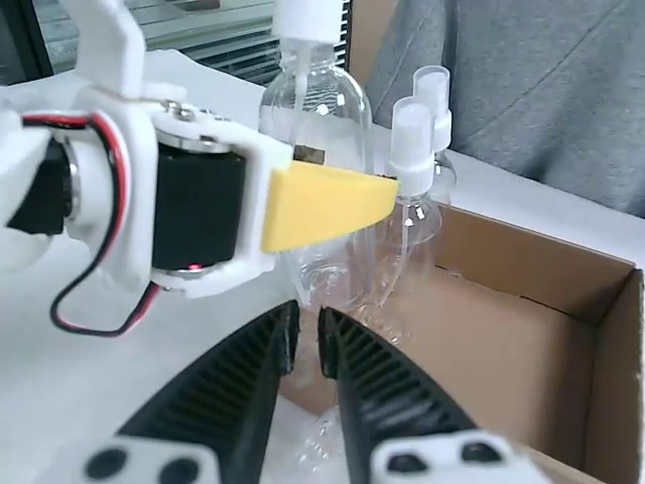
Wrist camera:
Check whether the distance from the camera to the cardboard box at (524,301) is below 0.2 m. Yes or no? no
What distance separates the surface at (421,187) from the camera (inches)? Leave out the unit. 8.2
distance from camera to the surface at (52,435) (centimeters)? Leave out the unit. 22.6
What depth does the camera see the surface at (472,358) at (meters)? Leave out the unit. 0.278
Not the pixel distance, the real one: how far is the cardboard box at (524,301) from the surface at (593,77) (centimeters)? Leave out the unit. 19.6
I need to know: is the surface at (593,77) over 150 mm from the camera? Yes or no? yes
